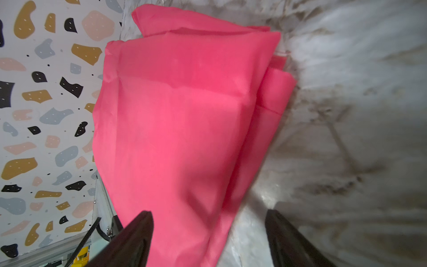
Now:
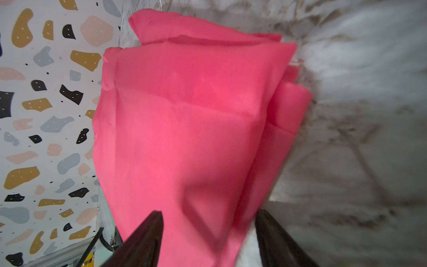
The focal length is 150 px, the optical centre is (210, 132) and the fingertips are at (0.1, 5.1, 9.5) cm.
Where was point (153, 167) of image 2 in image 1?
[152, 150]
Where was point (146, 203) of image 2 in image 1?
[146, 187]
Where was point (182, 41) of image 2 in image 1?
[182, 32]
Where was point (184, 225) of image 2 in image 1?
[180, 207]
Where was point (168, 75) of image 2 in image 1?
[169, 63]
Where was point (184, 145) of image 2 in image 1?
[182, 126]
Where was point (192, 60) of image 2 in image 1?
[191, 48]
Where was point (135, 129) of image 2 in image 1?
[137, 115]
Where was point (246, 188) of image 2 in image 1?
[238, 166]
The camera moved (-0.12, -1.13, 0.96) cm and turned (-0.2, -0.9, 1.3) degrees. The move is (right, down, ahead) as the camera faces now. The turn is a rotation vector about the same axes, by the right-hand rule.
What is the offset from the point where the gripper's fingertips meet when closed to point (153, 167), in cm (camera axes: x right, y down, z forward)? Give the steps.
Match in image 1: (152, 150)
Lens distortion: small
Corrected for the turn = (152, 150) rotated by (0.2, 0.9, -1.3) degrees = (155, 151)
Parallax in y = 151 - 167 = -16 px
Pixels from centre = 151 - 132 = 19 px
Depth = (focal length × move down - pixels from centre × move ahead) / parallax = (150 × (-1.13) - 19 × 0.96) / (-16) = (-169.5 - 18.24) / (-16) = -187.74 / (-16) = 11.7 cm
Right of the camera ≈ -4.4 cm
Down from the camera ≈ 2.5 cm
From the fingertips = (right, down, depth) - fingertips = (-4.4, 2.5, 11.7) - (0.1, 5.1, 9.5) = (-4.5, -2.6, 2.2) cm
Between the fingers? no
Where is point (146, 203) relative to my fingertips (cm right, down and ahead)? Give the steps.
Match in image 1: (146, 187)
Lens distortion: small, but non-square pixels can throw off triangulation
Depth ≈ 12.4 cm
Right of the camera ≈ -5.3 cm
Down from the camera ≈ 5.4 cm
From the fingertips = (right, down, depth) - fingertips = (-5.3, 5.4, 12.4) - (0.1, 5.1, 9.5) = (-5.4, 0.3, 2.9) cm
Between the fingers? no
